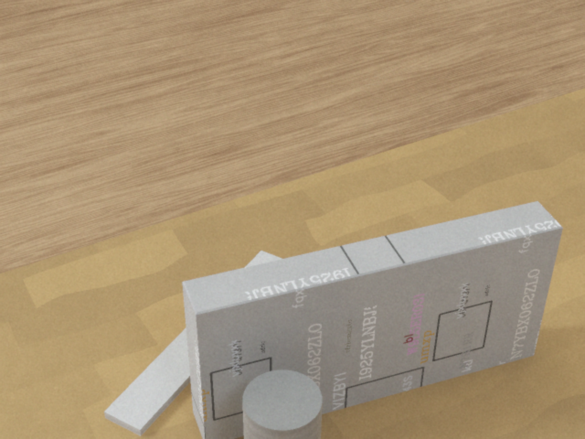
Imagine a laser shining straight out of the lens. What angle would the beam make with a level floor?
about 38°
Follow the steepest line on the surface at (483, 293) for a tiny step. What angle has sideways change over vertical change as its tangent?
about 0°
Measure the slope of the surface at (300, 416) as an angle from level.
about 0°
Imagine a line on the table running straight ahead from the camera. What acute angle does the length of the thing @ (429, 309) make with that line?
about 70°
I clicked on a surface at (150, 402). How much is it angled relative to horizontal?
about 0°
